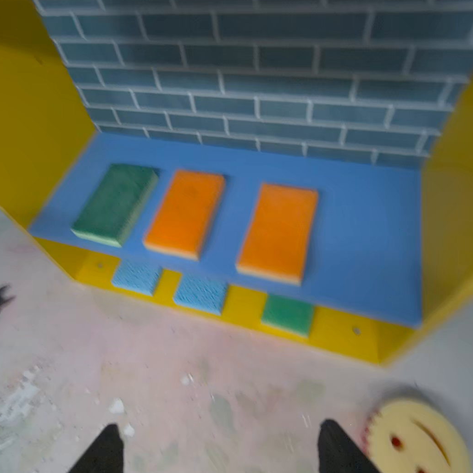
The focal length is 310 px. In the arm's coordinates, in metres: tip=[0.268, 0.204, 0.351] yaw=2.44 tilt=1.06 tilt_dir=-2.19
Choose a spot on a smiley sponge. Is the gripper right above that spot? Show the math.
Smiley sponge: pixel (418, 453)
Spot straight below the gripper: (255, 469)
Gap right in the picture ≈ 0.180 m
Gap up in the picture ≈ 0.011 m
Picture right, in the arm's axes = (cos(yaw), sin(yaw)) = (cos(2.44), sin(2.44)) = (-0.764, 0.645)
Picture up, in the arm's axes = (-sin(yaw), cos(yaw)) = (-0.645, -0.764)
Move = gap right * picture right + gap up * picture up = 0.180 * (-0.764, 0.645) + 0.011 * (-0.645, -0.764) = (-0.145, 0.108) m
Target = tip + move = (0.268, 0.204) + (-0.145, 0.108) = (0.123, 0.312) m
Distance to move = sqrt((-0.145)^2 + 0.108^2) = 0.181 m
Lined up (within 0.02 m)? 0.181 >= 0.02, so no
